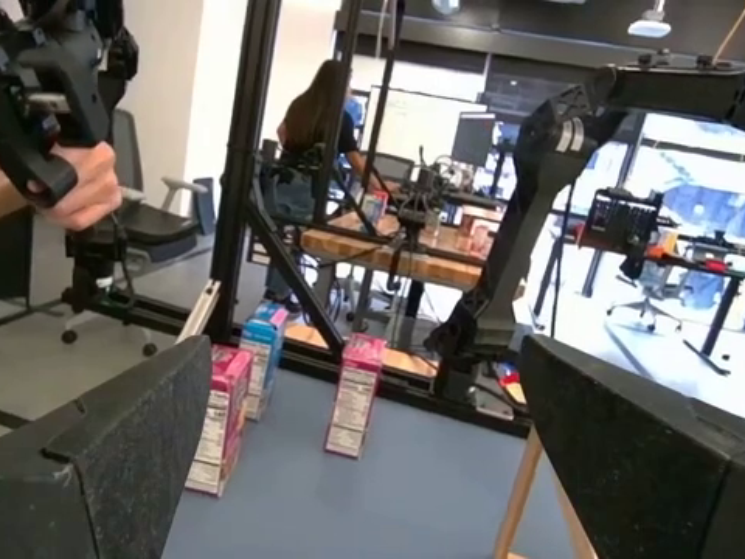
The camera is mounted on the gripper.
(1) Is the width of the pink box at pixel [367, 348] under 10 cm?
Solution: yes
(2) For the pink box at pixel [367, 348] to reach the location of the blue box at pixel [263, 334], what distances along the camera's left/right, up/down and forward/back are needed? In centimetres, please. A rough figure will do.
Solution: 12 cm left, 1 cm up, 1 cm forward
